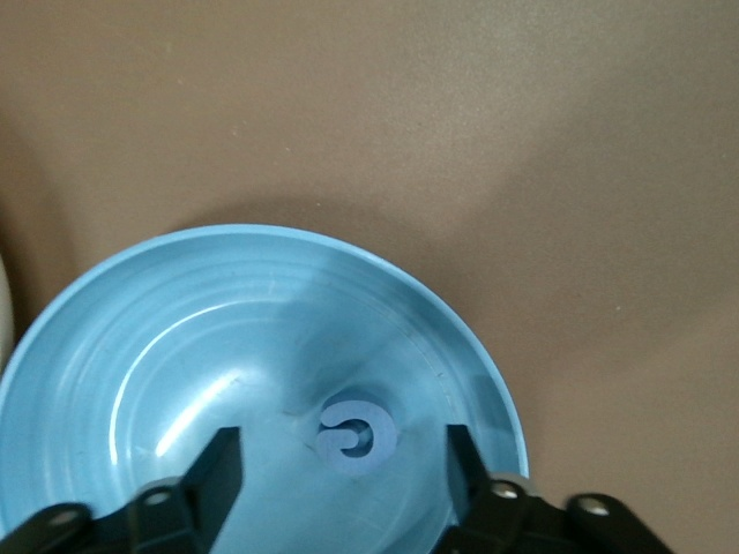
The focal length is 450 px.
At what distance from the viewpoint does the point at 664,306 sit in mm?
175

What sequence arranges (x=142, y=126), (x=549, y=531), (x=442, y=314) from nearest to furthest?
(x=549, y=531), (x=442, y=314), (x=142, y=126)

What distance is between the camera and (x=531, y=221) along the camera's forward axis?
0.564 feet

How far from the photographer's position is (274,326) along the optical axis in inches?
6.96

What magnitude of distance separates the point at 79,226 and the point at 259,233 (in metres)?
0.086

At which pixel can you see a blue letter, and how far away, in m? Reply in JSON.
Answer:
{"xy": [355, 434], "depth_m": 0.173}

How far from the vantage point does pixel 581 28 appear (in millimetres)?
161

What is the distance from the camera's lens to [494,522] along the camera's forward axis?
0.097 metres

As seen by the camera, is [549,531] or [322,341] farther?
[322,341]

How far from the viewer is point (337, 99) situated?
0.550 feet

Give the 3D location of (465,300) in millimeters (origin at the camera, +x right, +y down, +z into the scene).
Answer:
(37, 9, 177)

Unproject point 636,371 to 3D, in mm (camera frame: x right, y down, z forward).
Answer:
(107, 37, 179)

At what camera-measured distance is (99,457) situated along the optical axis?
18.5 centimetres

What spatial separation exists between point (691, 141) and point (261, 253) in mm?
165

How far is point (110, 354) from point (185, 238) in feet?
0.220

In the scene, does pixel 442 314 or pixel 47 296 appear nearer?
pixel 442 314

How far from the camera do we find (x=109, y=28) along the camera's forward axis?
0.166 metres

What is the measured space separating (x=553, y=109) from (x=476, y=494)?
0.446 feet
